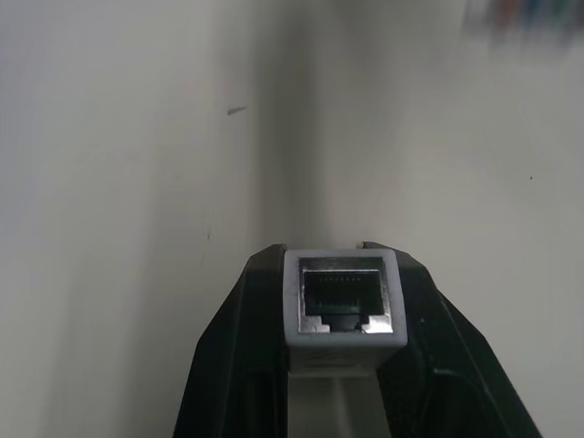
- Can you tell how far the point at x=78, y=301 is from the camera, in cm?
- 9.9 centimeters
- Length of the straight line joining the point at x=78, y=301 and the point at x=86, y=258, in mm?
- 12 millimeters
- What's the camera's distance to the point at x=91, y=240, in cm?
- 10.8 centimeters
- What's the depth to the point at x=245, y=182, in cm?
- 11.6 centimeters
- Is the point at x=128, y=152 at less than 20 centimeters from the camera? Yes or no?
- yes
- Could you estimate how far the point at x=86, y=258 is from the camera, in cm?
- 10.5 centimeters
